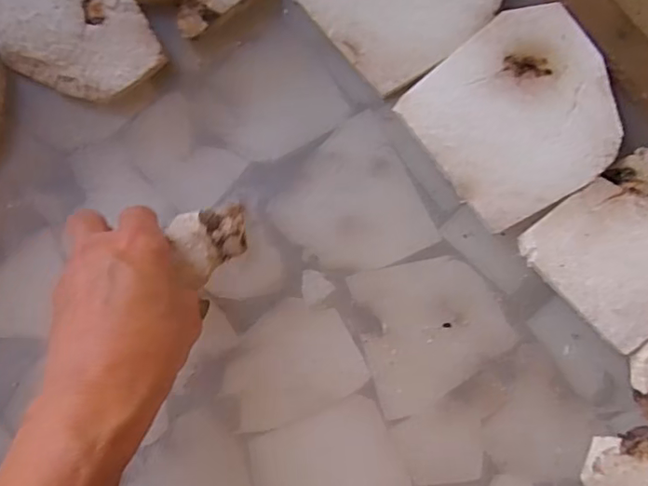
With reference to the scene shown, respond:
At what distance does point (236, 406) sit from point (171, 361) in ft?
0.540

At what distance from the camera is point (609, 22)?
346 millimetres

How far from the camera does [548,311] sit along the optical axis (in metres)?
0.392

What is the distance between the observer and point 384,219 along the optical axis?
389 millimetres

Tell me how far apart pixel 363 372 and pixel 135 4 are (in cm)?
29.0

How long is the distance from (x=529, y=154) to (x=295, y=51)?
16.9 cm

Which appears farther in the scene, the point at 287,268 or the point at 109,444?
the point at 287,268

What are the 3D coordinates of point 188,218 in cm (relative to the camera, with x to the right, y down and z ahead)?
(-8.7, -1.5, 33.2)

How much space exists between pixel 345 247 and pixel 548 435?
7.41 inches

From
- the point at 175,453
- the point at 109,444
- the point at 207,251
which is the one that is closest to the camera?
the point at 109,444

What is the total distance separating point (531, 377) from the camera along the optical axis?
38.6 cm

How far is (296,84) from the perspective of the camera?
38.3 centimetres

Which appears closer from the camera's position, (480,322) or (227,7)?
(227,7)

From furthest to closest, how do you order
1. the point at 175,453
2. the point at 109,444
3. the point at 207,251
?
the point at 175,453
the point at 207,251
the point at 109,444

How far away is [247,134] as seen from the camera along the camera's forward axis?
15.26 inches

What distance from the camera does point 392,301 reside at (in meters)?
0.388

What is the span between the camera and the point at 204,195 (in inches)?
15.25

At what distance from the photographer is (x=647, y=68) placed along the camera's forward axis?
1.121 ft

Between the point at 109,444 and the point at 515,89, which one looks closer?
the point at 109,444

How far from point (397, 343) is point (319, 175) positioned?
0.132 m

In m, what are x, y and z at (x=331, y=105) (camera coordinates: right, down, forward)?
(0.004, -0.098, 0.388)

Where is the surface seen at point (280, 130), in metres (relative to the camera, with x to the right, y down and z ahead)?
(-0.033, -0.081, 0.388)

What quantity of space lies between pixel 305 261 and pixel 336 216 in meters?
0.039
